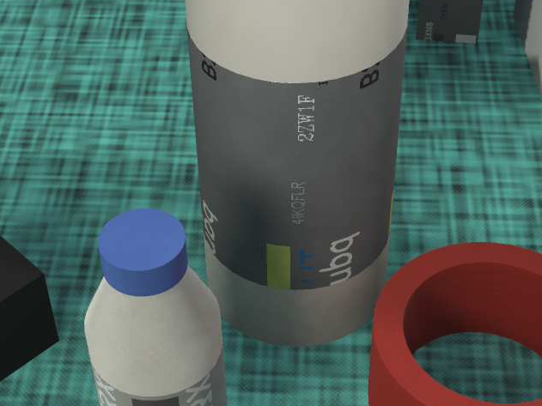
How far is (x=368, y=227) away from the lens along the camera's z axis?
49.3 centimetres

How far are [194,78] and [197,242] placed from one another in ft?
0.465

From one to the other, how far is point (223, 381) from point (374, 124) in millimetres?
117

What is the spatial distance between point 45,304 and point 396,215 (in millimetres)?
189

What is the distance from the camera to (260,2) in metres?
0.401

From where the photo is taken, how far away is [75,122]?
65.1 centimetres

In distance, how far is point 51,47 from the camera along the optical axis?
2.308 feet

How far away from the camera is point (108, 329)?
1.311 ft

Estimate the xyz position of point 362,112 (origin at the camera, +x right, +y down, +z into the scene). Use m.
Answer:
(0.035, -0.035, 0.443)

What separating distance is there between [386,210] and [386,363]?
2.89 inches

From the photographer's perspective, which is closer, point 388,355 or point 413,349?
point 388,355

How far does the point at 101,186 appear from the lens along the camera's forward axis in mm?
611

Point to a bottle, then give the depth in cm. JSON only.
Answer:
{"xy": [154, 328], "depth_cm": 39.4}

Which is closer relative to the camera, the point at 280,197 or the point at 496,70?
the point at 280,197

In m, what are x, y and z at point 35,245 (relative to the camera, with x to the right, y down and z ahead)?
(-0.121, 0.022, 0.580)

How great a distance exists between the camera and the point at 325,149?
44.7 cm

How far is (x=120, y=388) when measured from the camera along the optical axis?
1.346 ft

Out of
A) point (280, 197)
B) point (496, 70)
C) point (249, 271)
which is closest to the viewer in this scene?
point (280, 197)
